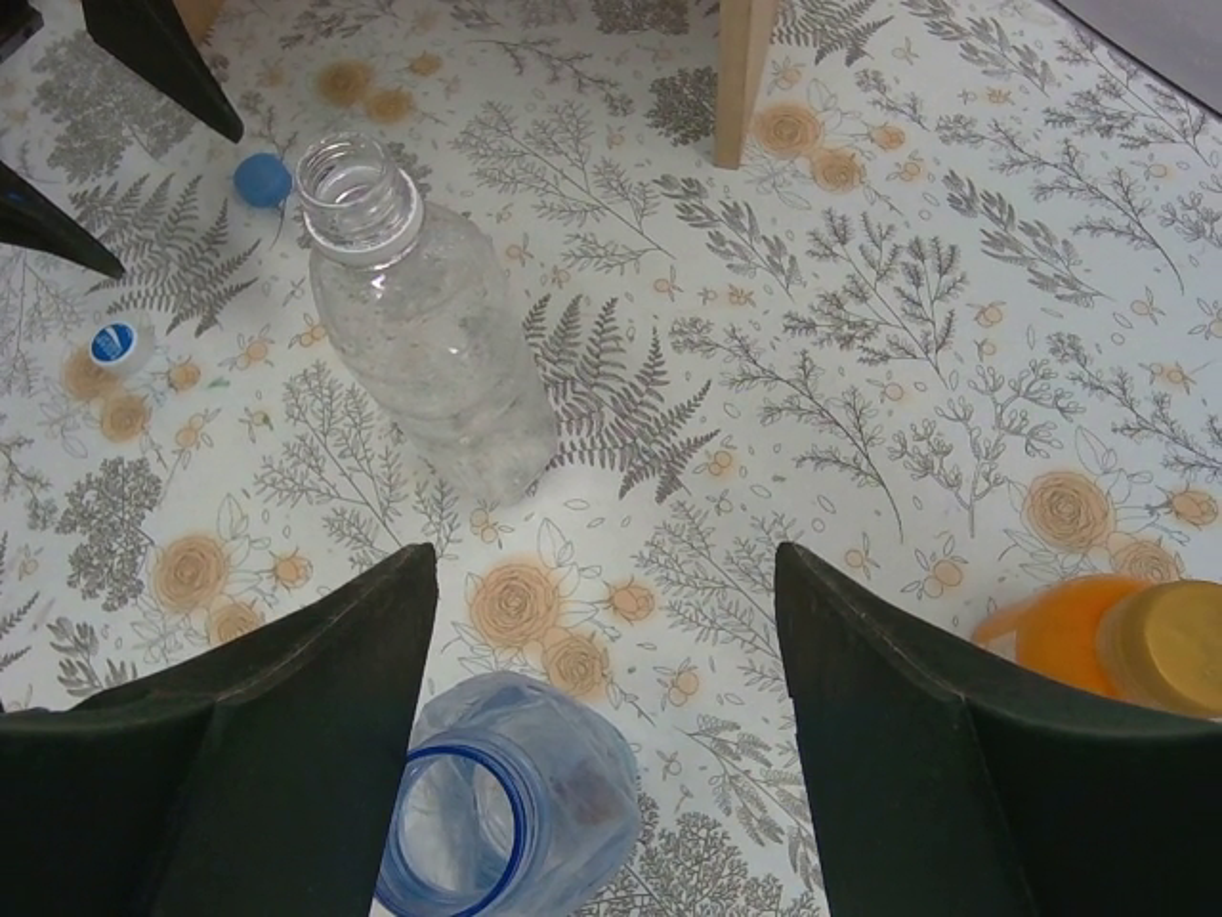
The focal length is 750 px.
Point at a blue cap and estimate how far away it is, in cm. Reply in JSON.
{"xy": [260, 180], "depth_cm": 45.3}
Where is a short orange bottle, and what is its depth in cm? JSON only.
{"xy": [1121, 639], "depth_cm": 23.0}
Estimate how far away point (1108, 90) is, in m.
0.428
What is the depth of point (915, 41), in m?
0.454
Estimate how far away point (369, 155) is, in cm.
19.6
